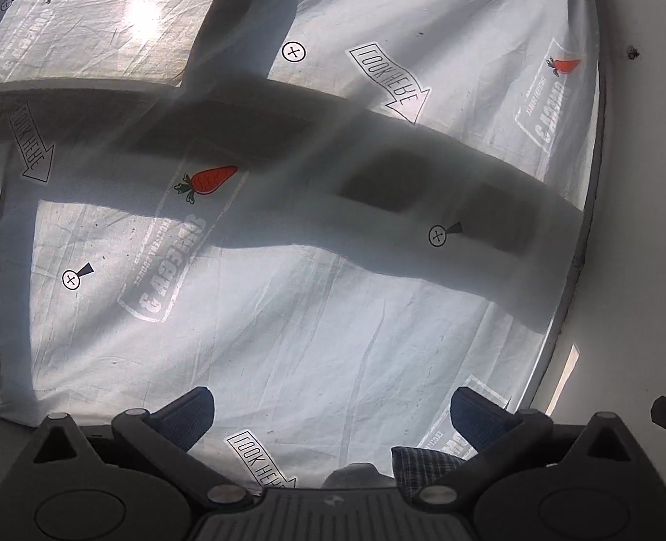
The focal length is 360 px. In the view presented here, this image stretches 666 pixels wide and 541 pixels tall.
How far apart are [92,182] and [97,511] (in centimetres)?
44.9

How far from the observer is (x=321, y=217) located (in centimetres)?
41.8

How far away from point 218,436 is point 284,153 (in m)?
0.405

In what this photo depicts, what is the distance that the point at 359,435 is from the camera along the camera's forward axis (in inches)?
19.40

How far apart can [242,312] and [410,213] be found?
0.784 feet

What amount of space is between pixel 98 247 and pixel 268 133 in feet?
0.833

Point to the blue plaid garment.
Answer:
(422, 465)

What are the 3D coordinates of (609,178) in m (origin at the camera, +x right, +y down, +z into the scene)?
(0.445, -0.162, 0.442)

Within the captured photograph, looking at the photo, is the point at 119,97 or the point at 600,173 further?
the point at 600,173

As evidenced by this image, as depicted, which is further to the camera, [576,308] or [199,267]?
[576,308]

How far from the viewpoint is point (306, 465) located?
48.7cm

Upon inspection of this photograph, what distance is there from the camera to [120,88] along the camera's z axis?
1.191ft

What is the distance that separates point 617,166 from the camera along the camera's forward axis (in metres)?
0.424

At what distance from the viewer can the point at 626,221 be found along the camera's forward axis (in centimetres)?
39.6

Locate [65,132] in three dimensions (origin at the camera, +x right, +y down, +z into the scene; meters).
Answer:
(-0.353, -0.195, 0.355)

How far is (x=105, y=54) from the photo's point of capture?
35.9 cm

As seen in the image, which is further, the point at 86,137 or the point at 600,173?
the point at 600,173

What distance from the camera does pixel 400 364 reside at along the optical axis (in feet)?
1.559
